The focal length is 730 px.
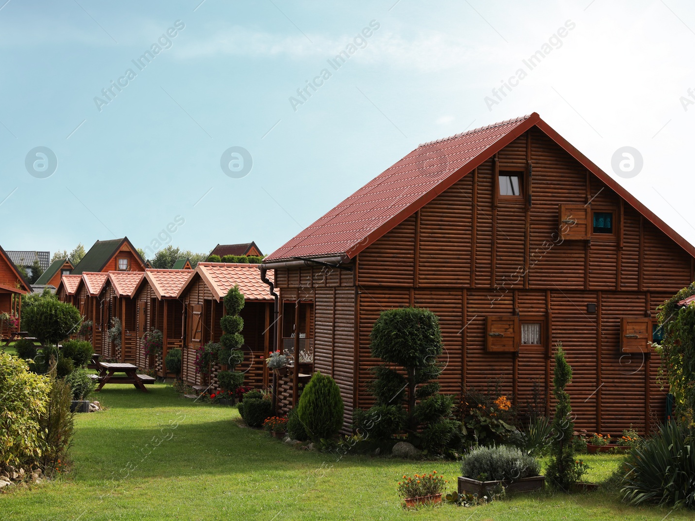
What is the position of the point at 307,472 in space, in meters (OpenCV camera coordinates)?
(-0.68, 3.64, 12.57)

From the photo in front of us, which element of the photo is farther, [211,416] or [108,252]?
[108,252]

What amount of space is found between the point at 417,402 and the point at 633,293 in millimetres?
5929

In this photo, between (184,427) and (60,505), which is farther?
(184,427)

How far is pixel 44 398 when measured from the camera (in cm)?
1151

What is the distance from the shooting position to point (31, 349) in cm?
2122

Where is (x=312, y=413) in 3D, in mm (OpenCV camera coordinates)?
(-716, 3110, 14943)

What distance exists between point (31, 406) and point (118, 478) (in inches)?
73.0

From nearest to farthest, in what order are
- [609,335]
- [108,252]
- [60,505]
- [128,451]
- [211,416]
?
1. [60,505]
2. [128,451]
3. [609,335]
4. [211,416]
5. [108,252]

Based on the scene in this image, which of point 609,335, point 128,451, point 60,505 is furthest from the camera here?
point 609,335

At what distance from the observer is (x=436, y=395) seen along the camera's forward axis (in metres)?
14.5

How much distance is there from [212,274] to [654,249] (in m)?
14.0

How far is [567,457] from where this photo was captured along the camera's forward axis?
35.2ft

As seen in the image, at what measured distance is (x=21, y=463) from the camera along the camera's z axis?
11.4 m

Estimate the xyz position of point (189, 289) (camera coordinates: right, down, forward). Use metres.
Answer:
(-5.86, 1.07, 27.18)

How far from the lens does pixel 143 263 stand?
62.2 meters

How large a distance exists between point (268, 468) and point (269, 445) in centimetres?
276

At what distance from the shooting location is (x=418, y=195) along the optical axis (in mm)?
15670

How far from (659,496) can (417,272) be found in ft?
22.6

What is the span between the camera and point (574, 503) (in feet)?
33.0

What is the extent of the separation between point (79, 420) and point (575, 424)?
12093mm

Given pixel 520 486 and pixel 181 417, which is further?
pixel 181 417

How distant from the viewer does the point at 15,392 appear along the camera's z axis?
433 inches
